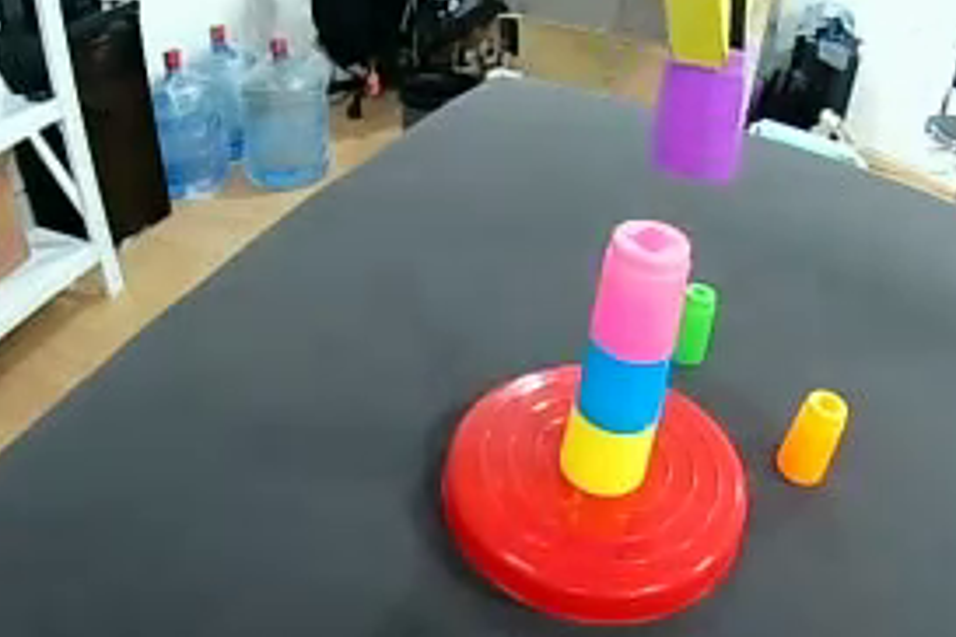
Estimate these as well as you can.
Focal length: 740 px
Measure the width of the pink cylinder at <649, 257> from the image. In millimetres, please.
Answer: Around 36 mm
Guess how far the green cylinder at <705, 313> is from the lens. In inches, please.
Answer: Around 18.7 in
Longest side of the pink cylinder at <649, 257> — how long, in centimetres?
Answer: Around 6.4 cm
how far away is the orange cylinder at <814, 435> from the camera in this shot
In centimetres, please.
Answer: Around 40.6 cm
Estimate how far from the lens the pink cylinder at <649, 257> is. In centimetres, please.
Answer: Around 29.5 cm
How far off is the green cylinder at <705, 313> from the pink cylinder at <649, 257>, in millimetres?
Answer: Around 202 mm
